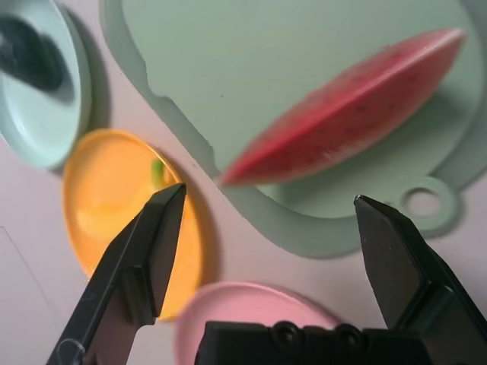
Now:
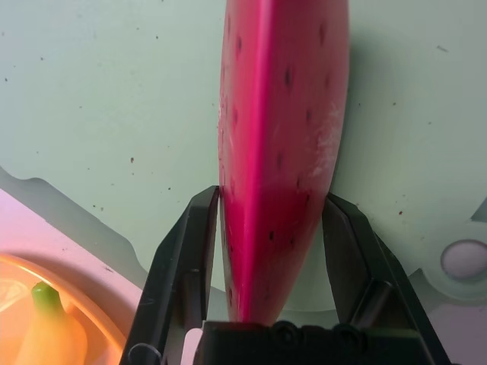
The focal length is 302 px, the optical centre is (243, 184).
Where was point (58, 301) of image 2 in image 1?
[164, 173]
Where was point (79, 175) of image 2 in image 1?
[193, 98]
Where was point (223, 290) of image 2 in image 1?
[264, 192]
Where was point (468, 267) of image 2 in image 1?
[424, 210]
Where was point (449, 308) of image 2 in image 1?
hidden
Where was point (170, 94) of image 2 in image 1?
[263, 57]
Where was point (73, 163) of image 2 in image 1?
[191, 90]
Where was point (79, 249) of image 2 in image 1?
[180, 147]
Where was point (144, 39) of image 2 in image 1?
[256, 18]
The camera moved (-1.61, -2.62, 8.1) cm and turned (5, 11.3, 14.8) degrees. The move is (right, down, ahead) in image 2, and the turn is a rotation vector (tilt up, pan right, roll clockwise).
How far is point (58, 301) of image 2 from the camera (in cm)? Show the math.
Match in image 1: (164, 173)
Lens distortion: small
Without the rotation = (164, 173) rotated by (-5, -11.3, -14.8) degrees = (100, 230)
Disparity in y = 230 - 301 = -71 px
Pixels from centre = 230 - 184 = 46 px
Depth = (focal length * move down - pixels from centre * move ahead) / disparity = (302 * (-2.62) - 46 * 8.1) / (-71) = (-791.24 - 372.6) / (-71) = -1163.84 / (-71) = 16.4 cm
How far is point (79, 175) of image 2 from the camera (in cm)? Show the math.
Match in image 1: (193, 98)
Lens distortion: small
Without the rotation = (193, 98) rotated by (-5, -11.3, -14.8) degrees = (113, 145)
Disparity in x = 113 - 79 = 34 px
Pixels from centre = 113 - 243 = -130 px
Depth = (focal length * move right - pixels from centre * move ahead) / disparity = (302 * (-1.61) - (-130) * 8.1) / 34 = (-486.22 - (-1053)) / 34 = 566.78 / 34 = 16.7 cm
